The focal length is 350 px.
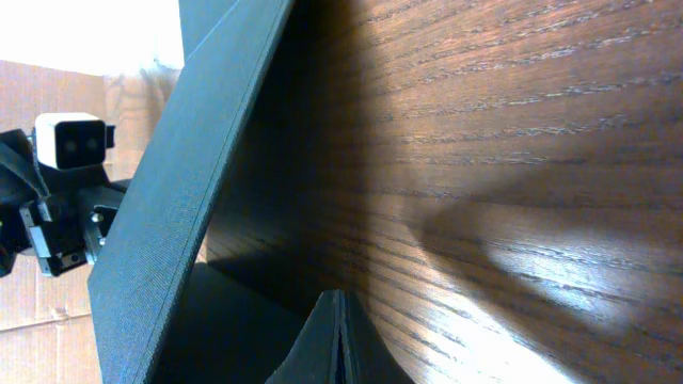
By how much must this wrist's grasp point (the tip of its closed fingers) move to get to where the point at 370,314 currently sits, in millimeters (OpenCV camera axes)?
(12, 12, 35)

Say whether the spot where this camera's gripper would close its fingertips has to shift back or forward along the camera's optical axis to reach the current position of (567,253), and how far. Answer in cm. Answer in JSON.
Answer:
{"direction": "back", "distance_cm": 1.9}

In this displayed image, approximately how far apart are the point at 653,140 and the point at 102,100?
1037 millimetres

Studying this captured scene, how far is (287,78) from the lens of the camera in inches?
6.32

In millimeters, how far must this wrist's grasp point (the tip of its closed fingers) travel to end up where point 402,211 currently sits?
39

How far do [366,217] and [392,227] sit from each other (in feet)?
0.042

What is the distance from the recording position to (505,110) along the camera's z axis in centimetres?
8.3

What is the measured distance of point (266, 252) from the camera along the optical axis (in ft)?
0.645

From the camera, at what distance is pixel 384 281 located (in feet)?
0.401

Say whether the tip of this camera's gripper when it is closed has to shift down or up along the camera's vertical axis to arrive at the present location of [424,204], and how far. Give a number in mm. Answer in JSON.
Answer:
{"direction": "up", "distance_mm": 31}

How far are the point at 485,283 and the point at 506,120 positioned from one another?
0.140 ft

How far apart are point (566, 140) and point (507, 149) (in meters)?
0.013

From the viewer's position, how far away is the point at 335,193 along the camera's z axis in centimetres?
14.0

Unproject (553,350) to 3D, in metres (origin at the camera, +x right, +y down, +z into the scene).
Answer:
(0.050, 0.037, 0.080)

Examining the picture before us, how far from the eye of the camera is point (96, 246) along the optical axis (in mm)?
287

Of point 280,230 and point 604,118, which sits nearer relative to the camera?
point 604,118

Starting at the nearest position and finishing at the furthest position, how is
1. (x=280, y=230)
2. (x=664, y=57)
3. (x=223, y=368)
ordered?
1. (x=664, y=57)
2. (x=223, y=368)
3. (x=280, y=230)

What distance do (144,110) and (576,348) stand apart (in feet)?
1.637

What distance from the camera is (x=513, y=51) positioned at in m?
0.080

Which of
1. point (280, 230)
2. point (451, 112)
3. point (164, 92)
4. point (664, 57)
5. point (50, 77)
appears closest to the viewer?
point (664, 57)

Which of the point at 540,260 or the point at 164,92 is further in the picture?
the point at 164,92

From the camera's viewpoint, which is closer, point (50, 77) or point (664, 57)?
point (664, 57)

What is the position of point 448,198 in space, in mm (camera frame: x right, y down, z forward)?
(31, 2, 98)

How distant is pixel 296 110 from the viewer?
15.7cm

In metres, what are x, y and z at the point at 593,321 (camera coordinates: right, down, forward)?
(0.054, 0.028, 0.073)

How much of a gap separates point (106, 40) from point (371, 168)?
2.657 feet

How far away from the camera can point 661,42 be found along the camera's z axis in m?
0.060
